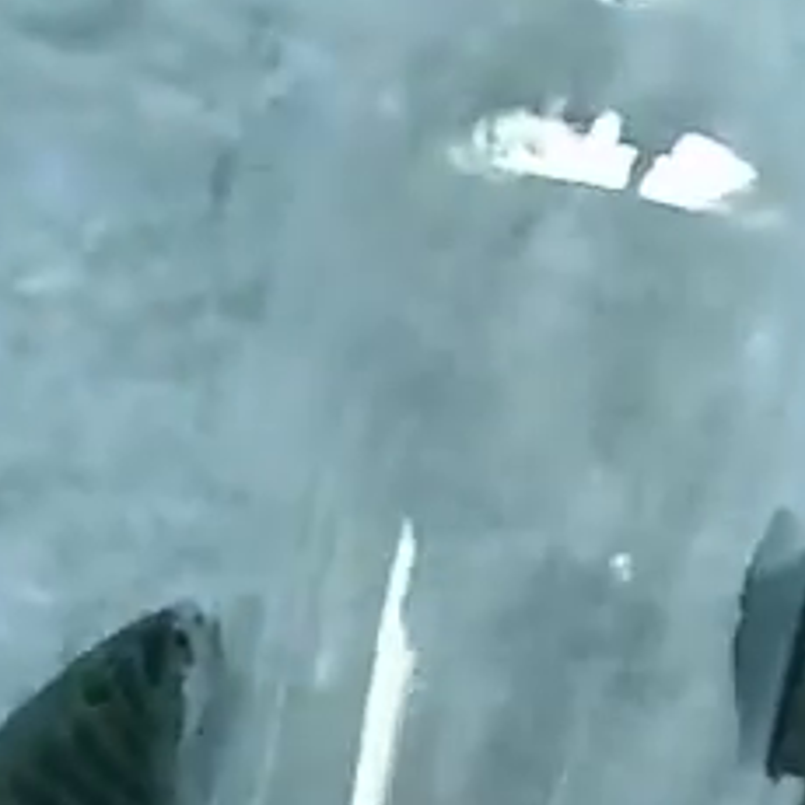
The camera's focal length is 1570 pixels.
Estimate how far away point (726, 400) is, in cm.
13.0
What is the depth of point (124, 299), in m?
0.125
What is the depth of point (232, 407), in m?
0.127
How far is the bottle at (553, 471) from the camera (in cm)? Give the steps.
Real size ≈ 4.5 cm
Edges: (240, 445), (784, 491)
Size in the image = √((784 − 240)² + (491 − 445)²) = 546 px
Distance from the camera = focal length × real size ÷ size in the image = 1570 × 4.5 ÷ 546 = 12.9 cm
